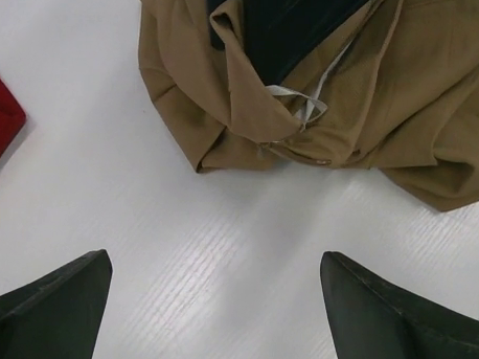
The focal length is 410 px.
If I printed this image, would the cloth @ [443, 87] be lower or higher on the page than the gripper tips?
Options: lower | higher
higher
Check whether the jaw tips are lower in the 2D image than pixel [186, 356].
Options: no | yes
no
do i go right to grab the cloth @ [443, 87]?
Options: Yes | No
Yes
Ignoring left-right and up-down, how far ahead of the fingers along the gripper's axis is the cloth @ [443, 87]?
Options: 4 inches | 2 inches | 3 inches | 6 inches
6 inches
